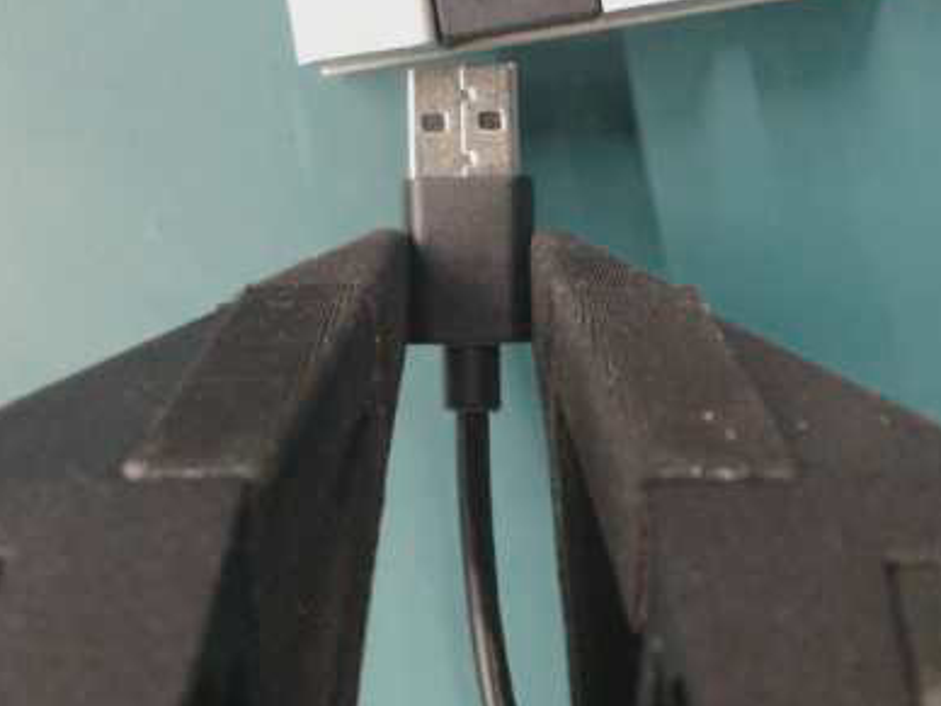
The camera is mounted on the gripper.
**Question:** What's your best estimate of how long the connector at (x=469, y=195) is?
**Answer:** 26 millimeters

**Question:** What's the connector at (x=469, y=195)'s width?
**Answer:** 11 millimeters

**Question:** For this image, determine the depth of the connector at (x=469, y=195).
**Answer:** 146 millimeters

